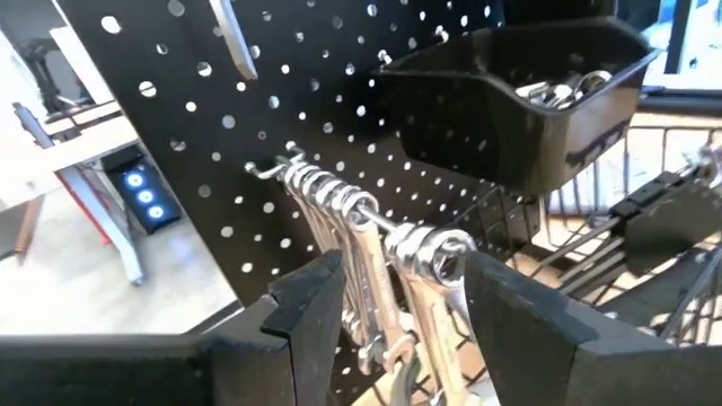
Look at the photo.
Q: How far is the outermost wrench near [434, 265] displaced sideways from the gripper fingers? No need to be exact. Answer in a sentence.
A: Measured left/right from the fingertips, the outermost wrench near [434, 265] sits 1 centimetre right.
